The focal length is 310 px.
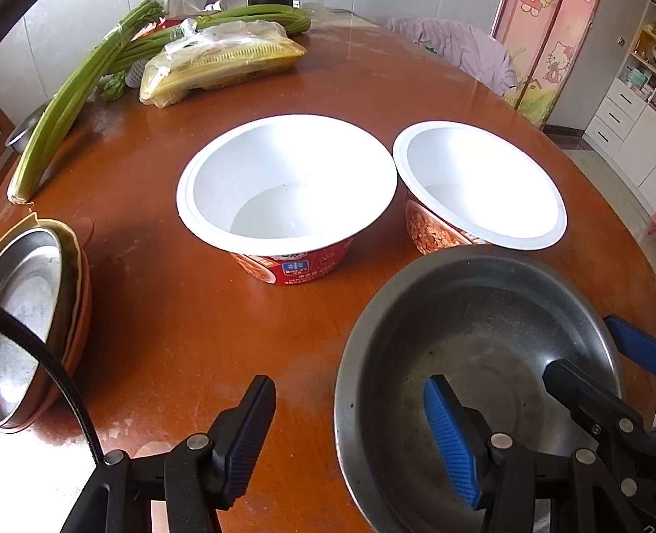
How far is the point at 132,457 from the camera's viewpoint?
0.111m

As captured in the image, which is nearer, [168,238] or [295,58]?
[168,238]

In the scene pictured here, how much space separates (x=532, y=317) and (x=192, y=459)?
0.532 ft

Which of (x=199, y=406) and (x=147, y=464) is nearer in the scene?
(x=147, y=464)

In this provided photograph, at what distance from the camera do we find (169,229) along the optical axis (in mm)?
192

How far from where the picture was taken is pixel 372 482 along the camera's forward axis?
79 mm

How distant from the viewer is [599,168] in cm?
172.4

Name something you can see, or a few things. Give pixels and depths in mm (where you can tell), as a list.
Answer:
- vegetables (71, 99)
- steel bowl (475, 382): 135 mm
- table (196, 332): 151 mm

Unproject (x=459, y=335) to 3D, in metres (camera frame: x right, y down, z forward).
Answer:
(0.068, 0.035, 0.145)

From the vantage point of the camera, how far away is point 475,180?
7.77 inches

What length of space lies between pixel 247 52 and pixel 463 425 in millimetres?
406

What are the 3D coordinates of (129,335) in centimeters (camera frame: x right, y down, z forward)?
(-11.8, 3.6, 14.9)

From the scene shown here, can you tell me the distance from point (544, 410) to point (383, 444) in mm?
97

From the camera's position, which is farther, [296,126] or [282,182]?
[282,182]

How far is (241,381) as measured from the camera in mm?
138

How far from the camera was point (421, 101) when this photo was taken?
1.002 ft

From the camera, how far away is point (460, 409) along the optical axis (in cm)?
8.4

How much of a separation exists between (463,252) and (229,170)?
0.134 meters
